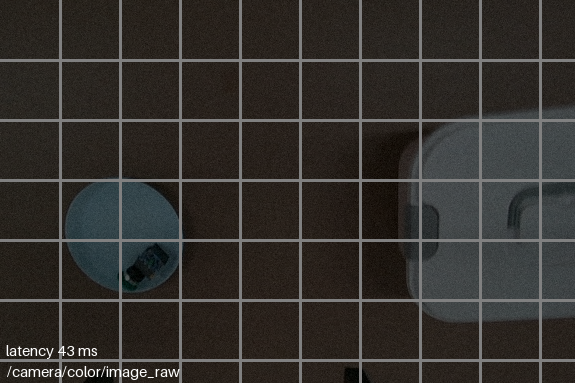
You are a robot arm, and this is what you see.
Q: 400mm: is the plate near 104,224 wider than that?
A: no
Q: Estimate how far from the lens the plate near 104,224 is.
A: 612mm
